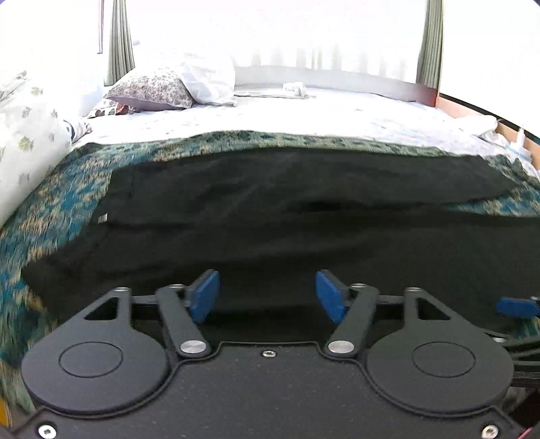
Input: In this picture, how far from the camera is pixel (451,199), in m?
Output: 0.374
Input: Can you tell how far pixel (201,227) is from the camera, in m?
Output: 0.286
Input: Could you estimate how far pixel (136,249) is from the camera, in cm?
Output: 24.8
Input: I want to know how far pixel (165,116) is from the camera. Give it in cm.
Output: 84.9
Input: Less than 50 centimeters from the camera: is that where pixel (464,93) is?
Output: No
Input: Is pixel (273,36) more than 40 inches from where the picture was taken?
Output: Yes
